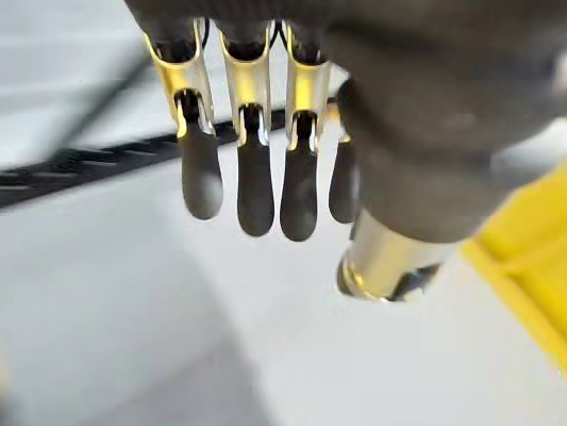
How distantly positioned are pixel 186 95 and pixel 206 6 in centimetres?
5.6

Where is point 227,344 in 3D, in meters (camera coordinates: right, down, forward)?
(-0.105, 0.247, 0.612)

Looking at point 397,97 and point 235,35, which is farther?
point 235,35

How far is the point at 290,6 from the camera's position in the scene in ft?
0.186

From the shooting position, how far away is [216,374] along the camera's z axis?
585 mm

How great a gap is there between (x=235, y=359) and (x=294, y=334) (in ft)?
0.398

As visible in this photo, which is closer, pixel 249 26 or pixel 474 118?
pixel 474 118

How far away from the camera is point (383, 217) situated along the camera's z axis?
85mm

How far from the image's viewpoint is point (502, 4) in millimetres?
41

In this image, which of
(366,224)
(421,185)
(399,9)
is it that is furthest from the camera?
(366,224)

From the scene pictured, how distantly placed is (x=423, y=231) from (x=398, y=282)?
29 millimetres

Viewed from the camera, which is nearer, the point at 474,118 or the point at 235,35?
the point at 474,118

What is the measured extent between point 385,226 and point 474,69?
0.154ft

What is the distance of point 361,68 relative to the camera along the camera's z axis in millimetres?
58

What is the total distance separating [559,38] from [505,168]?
0.085 feet

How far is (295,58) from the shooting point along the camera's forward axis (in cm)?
11.6

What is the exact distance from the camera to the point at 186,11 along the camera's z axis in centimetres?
6.5

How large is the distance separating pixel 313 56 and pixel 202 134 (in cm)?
4.9

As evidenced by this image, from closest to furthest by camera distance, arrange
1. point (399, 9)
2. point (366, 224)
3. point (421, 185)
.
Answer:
point (399, 9) → point (421, 185) → point (366, 224)

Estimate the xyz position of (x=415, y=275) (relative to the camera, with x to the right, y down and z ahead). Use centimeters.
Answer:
(4.1, 1.9, 9.9)

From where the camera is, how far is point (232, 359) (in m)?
0.602

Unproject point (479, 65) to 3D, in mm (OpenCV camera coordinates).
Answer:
(30, -23, 48)

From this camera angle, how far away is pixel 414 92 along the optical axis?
0.183 ft
